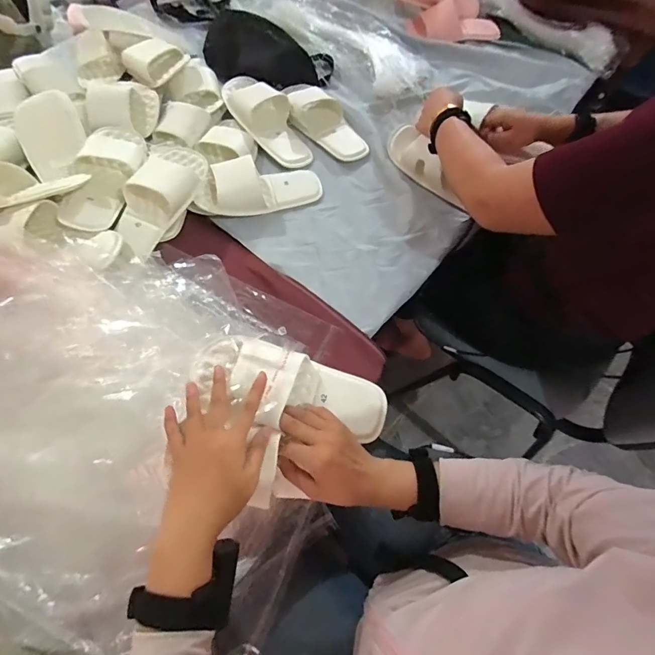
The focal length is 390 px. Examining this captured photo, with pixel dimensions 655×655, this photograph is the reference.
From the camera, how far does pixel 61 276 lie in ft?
1.693

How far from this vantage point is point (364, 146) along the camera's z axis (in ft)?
2.419

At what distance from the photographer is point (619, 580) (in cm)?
21.2

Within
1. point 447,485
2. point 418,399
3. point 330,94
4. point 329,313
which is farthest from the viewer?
point 418,399

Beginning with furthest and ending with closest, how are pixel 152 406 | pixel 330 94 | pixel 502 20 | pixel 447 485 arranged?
pixel 502 20 → pixel 330 94 → pixel 152 406 → pixel 447 485

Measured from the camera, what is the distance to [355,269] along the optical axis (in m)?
0.652

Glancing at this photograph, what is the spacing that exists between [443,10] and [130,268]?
0.819m

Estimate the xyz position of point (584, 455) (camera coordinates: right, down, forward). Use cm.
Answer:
(73.7, 36.6, 111.9)

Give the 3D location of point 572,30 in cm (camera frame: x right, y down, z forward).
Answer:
(52.0, -62.9, 82.8)

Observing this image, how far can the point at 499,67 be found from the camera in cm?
82.5

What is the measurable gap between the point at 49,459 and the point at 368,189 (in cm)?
61.5

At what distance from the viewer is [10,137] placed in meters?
0.663

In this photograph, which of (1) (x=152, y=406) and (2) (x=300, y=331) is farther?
(2) (x=300, y=331)

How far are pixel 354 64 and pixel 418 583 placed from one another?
916 mm

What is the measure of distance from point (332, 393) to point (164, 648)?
0.916ft

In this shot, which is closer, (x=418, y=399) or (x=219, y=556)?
(x=219, y=556)

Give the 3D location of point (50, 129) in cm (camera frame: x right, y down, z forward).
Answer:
(-45.8, -32.9, 64.8)

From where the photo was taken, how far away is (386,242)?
2.189 feet

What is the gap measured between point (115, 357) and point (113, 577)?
249 mm

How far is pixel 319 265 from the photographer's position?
2.147ft

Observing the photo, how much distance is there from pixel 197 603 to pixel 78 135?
0.723 meters

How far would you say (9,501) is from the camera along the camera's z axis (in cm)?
42.9

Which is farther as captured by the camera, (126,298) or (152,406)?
(126,298)
